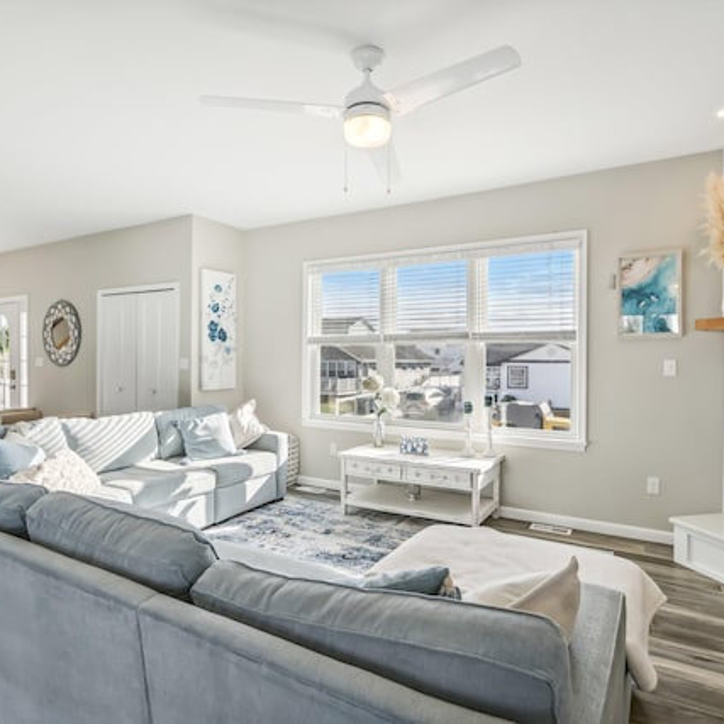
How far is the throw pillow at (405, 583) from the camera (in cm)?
111.1
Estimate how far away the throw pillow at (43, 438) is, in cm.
332.6
